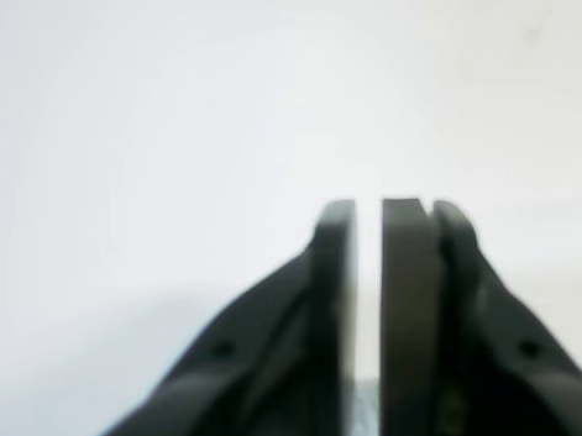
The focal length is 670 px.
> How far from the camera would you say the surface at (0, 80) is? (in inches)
10.6
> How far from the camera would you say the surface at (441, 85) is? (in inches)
8.0
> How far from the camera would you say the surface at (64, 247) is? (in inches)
9.3
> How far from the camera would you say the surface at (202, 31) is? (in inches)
9.5
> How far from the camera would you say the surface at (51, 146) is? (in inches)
9.9
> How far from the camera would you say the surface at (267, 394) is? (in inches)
3.2
